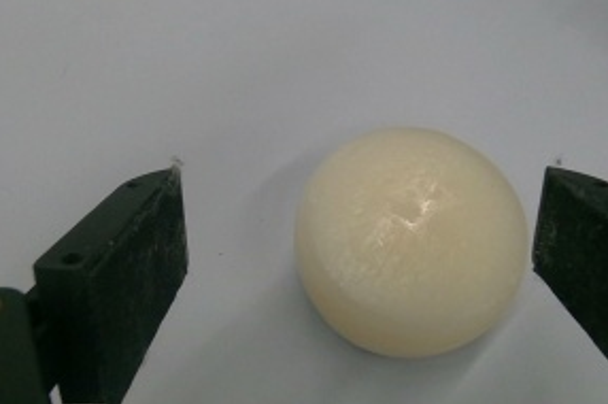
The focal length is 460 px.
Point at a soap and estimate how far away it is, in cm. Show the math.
Position in the image: (411, 232)
Endpoints: (411, 128), (411, 356)
Size in the image = 356 - 128 = 228 px
True size ≈ 6.4 cm
Distance from the camera = focal length · true size / size in the image = 460 · 6.4 / 228 = 12.9 cm
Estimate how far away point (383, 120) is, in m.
0.184
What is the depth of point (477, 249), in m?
0.120
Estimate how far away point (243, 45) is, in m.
0.206
